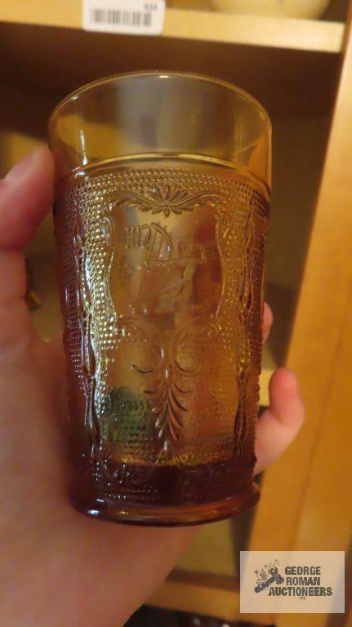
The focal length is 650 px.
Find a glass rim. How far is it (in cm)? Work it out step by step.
Pixel: (159, 74)
Edges: (55, 107), (251, 94)
Apparent size = √((251 - 55)² + (107 - 94)²) = 196 px
Physical size ≈ 5.8 cm
Distance = focal length × physical size / apparent size = 650 × 5.8 / 196 = 19.2 cm
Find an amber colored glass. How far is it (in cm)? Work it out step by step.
Pixel: (163, 294)
Edges: (160, 75), (163, 522)
Apparent size = √((163 - 160)² + (522 - 75)²) = 447 px
Physical size ≈ 13.0 cm
Distance = focal length × physical size / apparent size = 650 × 13.0 / 447 = 18.9 cm
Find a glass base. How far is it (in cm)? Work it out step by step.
Pixel: (171, 512)
Edges: (78, 510), (256, 502)
Apparent size = √((256 - 78)² + (510 - 502)²) = 178 px
Physical size ≈ 5.1 cm
Distance = focal length × physical size / apparent size = 650 × 5.1 / 178 = 18.6 cm
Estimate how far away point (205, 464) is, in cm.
18.8
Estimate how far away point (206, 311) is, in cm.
18.7
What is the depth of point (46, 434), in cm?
23.8
